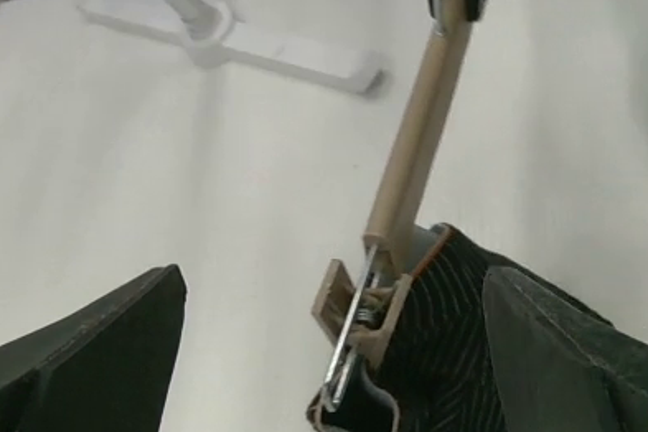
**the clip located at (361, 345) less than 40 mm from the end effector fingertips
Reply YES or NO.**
NO

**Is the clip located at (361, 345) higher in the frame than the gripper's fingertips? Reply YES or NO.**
NO

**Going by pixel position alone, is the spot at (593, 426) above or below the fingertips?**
below

